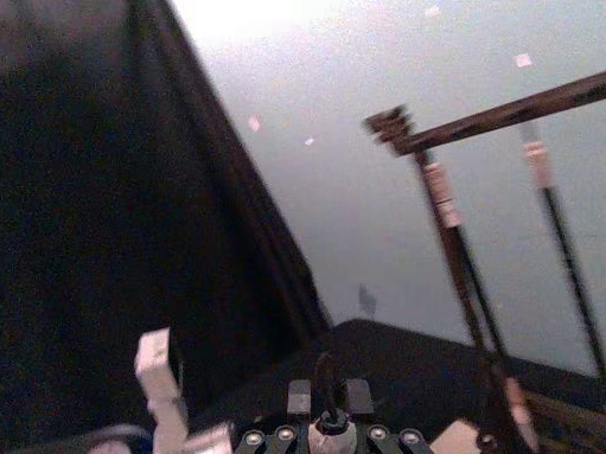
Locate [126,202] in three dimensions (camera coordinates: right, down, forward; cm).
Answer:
(-35.2, -4.9, 93.5)

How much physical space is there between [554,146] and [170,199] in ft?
2.423

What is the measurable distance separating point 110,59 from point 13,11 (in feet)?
0.590

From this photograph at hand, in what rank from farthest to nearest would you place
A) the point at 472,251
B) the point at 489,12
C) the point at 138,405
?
1. the point at 138,405
2. the point at 472,251
3. the point at 489,12

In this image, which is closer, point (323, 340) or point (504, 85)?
point (504, 85)

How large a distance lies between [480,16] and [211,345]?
0.790m

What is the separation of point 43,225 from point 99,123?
22.4cm

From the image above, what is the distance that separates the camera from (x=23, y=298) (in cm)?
84.2

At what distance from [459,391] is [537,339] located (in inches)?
4.62

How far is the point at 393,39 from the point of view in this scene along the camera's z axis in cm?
55.2

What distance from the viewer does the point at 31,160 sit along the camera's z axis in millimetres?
869

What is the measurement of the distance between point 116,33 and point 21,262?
0.488 m

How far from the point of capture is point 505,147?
1.607 feet

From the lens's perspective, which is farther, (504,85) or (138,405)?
(138,405)

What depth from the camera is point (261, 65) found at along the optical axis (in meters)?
0.824

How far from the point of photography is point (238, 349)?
3.310ft

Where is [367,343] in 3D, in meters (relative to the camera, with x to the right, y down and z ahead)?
(0.114, 0.208, 0.826)

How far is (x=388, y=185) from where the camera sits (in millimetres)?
685

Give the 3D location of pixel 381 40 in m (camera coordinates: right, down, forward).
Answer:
(0.094, -0.223, 0.568)

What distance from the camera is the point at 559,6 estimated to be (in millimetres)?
385

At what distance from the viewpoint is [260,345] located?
103.1 cm

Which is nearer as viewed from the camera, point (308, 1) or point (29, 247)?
point (308, 1)

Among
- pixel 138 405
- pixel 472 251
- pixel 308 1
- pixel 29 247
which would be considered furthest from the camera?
pixel 138 405
